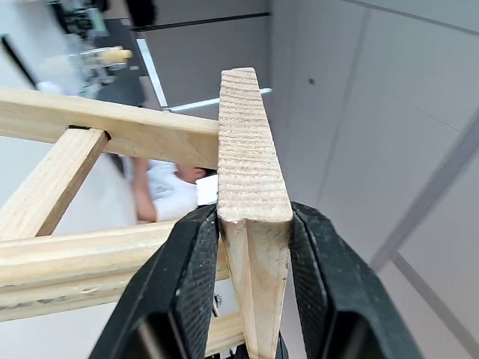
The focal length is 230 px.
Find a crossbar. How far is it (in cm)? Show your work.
Pixel: (52, 187)
Edge pixels: (10, 239), (101, 131)
Size in pixels = √((101 - 10)² + (239 - 131)²) = 141 px
True size ≈ 7.5 cm
Distance = focal length × true size / size in pixels = 230 × 7.5 / 141 = 12.2 cm
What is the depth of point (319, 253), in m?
0.063
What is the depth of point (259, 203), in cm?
8.9
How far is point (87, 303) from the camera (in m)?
0.097
